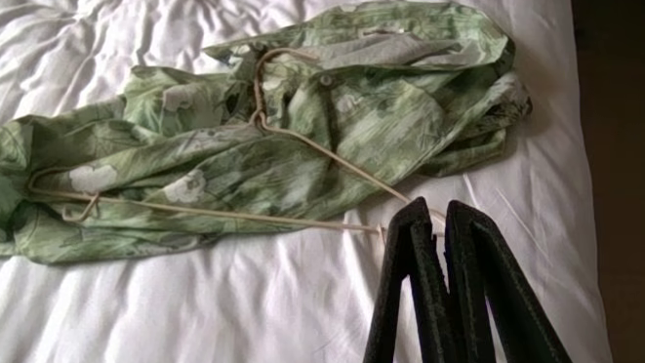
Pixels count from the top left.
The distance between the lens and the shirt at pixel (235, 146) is 631 mm.
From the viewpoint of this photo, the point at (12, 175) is 618 mm away.
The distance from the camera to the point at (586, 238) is 617 mm.
